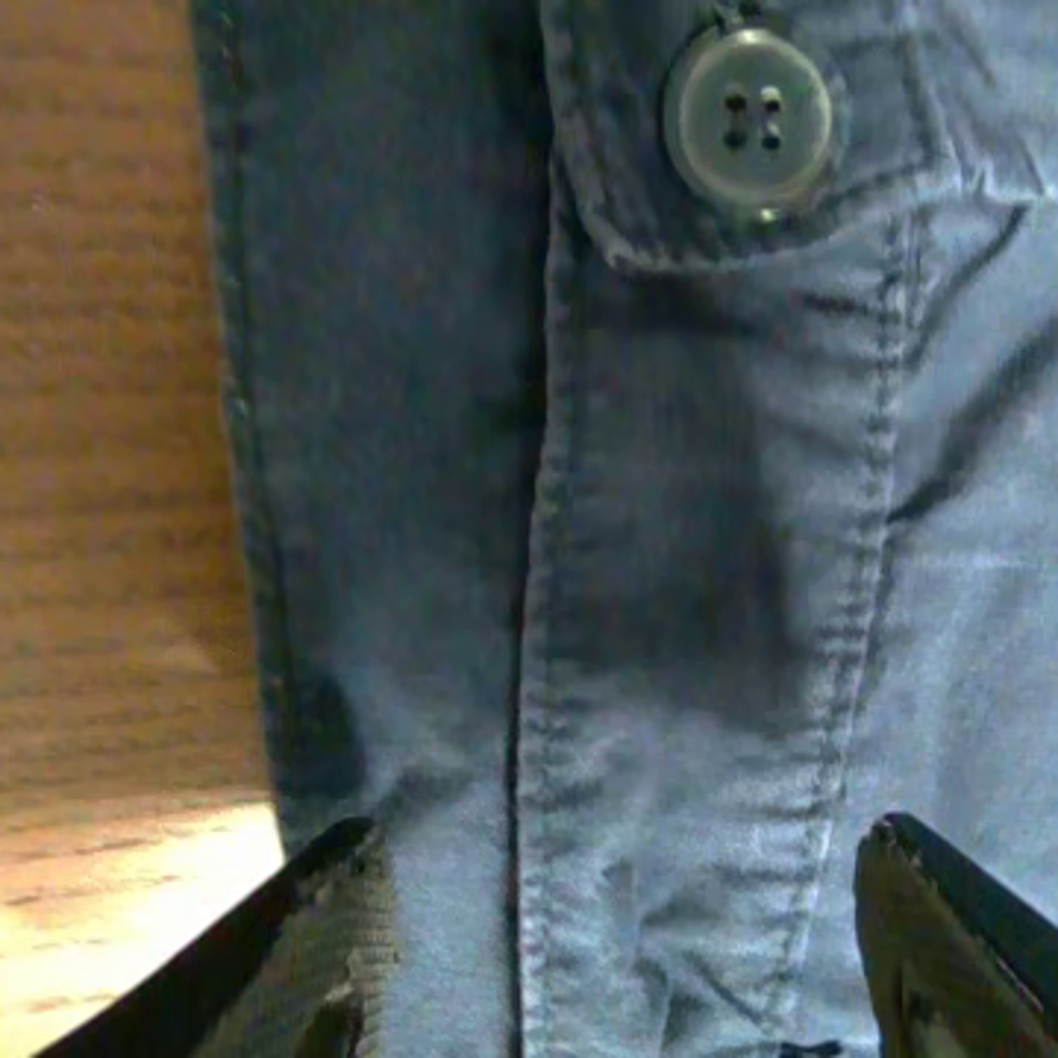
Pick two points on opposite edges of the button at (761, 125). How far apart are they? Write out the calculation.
Physical size ≈ 1.8 cm
Opposite edges: (672, 80), (829, 159)
Size in the image = √((829 − 672)² + (159 − 80)²) = 176 px
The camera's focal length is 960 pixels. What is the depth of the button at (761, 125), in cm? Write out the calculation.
Depth = focal length × physical size / size in the image = 960 × 1.8 / 176 = 9.8 cm
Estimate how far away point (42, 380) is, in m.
0.087
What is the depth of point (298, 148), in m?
0.087
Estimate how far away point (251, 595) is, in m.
0.095
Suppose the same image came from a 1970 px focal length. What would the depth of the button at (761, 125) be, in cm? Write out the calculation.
Depth = focal length × physical size / size in the image = 1970 × 1.8 / 176 = 20.1 cm
